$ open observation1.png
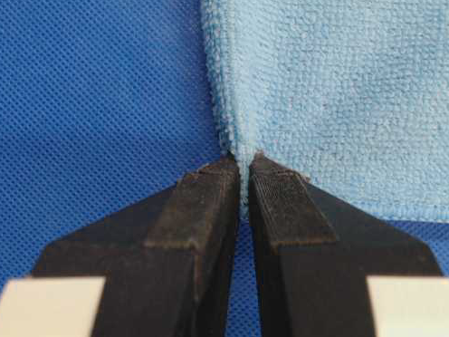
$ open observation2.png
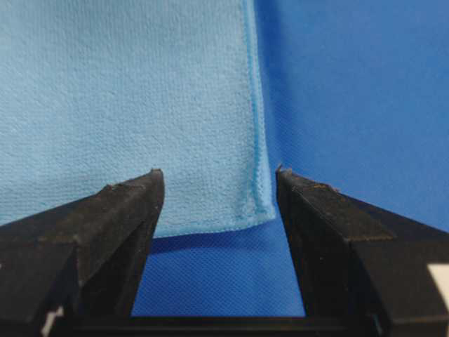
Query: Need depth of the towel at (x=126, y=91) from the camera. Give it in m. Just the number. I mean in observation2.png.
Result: 0.205
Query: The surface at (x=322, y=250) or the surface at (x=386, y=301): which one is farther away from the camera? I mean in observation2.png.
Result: surface at (x=322, y=250)
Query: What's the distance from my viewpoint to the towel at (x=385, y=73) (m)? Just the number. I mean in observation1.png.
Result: 0.155
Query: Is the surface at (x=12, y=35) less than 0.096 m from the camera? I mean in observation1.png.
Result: No.
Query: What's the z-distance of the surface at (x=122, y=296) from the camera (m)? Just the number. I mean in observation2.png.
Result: 0.127
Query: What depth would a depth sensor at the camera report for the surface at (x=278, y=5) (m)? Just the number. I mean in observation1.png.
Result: 0.155
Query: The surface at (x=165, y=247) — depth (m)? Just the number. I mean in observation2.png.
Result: 0.200
